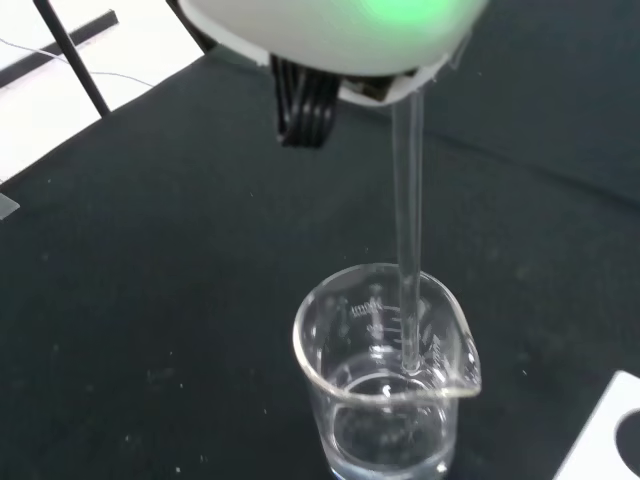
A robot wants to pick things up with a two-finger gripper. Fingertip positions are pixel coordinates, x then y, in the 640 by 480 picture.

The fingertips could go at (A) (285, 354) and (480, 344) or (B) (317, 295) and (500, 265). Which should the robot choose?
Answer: A

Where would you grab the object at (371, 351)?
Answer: [[279, 375], [493, 360]]

